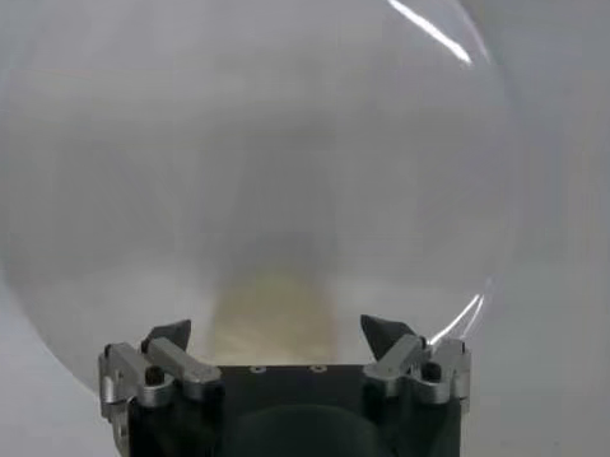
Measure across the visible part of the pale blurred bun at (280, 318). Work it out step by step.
Real size ≈ 7.7 cm
Endpoints: (214, 318), (333, 318)
Size in the image = 333 - 214 = 119 px
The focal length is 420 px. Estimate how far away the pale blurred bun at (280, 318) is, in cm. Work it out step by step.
Depth = focal length · real size / size in the image = 420 · 7.7 / 119 = 27.2 cm
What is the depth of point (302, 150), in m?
0.267
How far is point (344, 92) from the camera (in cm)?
26.6
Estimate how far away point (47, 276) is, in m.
0.249
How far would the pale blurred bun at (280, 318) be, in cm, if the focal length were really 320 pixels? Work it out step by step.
Depth = focal length · real size / size in the image = 320 · 7.7 / 119 = 20.7 cm
